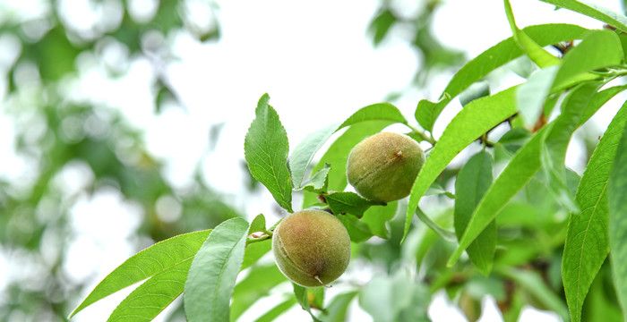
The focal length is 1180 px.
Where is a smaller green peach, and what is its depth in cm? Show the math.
Pixel: (384, 166)
Edges: (349, 182), (421, 148)
Span in the image = √((421 − 349)² + (182 − 148)²) = 80 px
True span ≈ 4.0 cm
Distance = focal length × true span / span in the image = 1180 × 4.0 / 80 = 59.0 cm
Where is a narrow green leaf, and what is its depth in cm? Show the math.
Pixel: (493, 63)
Edges: (416, 114), (577, 26)
Span in the image = √((577 − 416)² + (114 − 26)²) = 183 px
True span ≈ 9.7 cm
Distance = focal length × true span / span in the image = 1180 × 9.7 / 183 = 62.5 cm
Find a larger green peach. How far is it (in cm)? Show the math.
Pixel: (312, 248)
Edges: (277, 227), (345, 267)
Span in the image = √((345 − 277)² + (267 − 227)²) = 79 px
True span ≈ 3.8 cm
Distance = focal length × true span / span in the image = 1180 × 3.8 / 79 = 56.8 cm
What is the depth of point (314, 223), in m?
0.573
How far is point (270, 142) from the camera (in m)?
0.569
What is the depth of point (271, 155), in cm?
56.8
